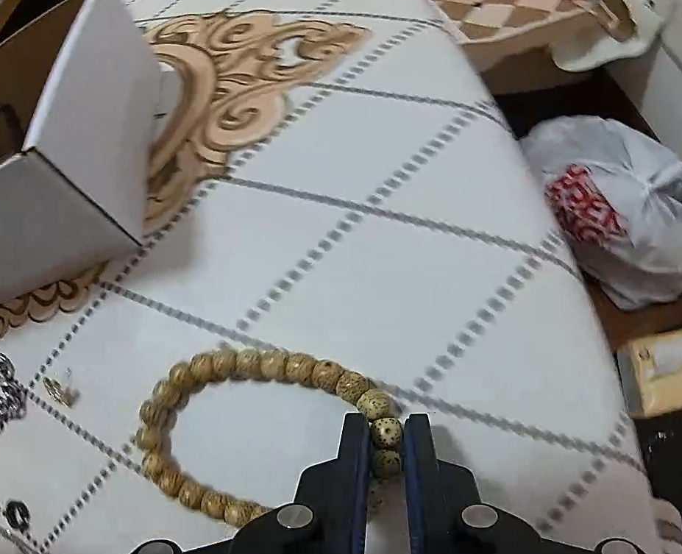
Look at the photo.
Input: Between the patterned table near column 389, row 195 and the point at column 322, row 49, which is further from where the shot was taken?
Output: point at column 322, row 49
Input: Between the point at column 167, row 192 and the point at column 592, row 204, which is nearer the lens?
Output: point at column 167, row 192
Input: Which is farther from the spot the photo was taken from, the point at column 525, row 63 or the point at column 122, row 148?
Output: point at column 525, row 63
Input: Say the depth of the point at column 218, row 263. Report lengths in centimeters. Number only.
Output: 16.3
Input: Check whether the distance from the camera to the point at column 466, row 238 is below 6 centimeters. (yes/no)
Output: no
